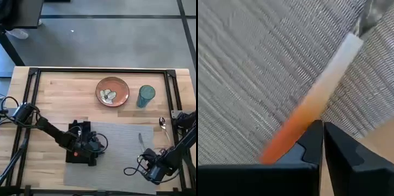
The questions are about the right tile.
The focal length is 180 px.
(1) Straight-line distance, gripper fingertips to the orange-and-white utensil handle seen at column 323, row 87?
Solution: Roughly 1.0in
